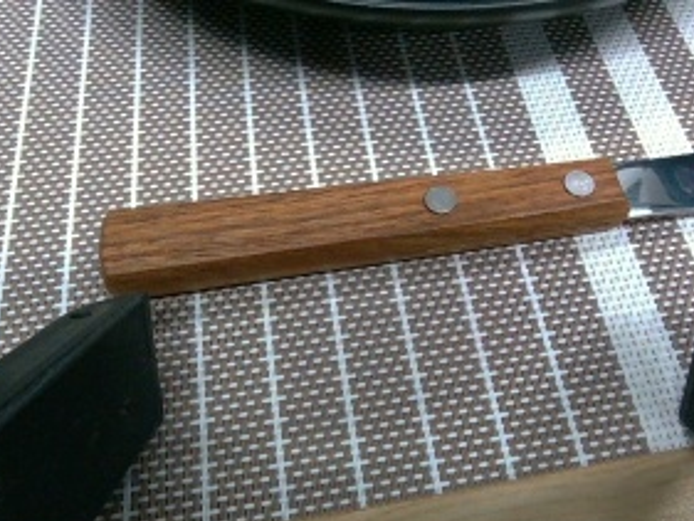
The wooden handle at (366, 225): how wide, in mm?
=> 15 millimeters.
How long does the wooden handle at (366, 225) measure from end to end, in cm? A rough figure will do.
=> 10 centimeters.
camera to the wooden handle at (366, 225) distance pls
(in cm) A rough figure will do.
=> 10 centimeters.
